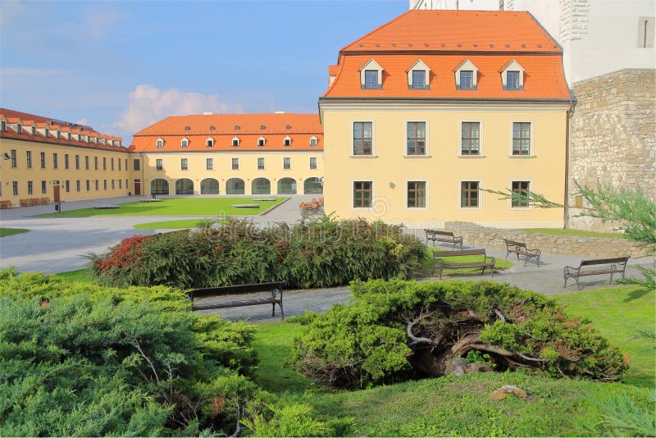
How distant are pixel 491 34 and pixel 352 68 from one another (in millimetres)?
8362

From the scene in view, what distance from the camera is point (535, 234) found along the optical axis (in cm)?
1852

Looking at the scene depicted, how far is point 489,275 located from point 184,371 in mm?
11165

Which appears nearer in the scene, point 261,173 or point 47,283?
point 47,283

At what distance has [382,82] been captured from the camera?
81.9ft

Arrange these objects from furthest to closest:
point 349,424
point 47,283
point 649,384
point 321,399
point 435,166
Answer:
point 435,166
point 47,283
point 649,384
point 321,399
point 349,424

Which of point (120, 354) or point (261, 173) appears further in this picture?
point (261, 173)

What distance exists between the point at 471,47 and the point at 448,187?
768 centimetres

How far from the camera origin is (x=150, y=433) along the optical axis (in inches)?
120

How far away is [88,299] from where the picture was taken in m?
4.89

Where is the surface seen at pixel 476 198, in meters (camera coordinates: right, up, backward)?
(7.97, 1.13, -25.66)

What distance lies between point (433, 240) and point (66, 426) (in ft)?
54.3

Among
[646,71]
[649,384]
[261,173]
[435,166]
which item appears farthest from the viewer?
[261,173]

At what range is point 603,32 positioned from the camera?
80.2 ft

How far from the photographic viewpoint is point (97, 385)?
3.40 meters

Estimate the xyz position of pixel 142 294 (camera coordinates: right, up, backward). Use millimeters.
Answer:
(-2643, -1068, -6781)

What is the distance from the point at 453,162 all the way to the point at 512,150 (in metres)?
3.29

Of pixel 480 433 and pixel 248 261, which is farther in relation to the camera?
pixel 248 261

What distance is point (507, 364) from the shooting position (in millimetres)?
5797

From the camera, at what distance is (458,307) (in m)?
6.15

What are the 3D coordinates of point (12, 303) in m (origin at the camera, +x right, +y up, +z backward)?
(-2.78, -0.75, -4.21)

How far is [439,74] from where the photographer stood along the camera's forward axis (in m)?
25.4

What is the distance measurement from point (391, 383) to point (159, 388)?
289 centimetres
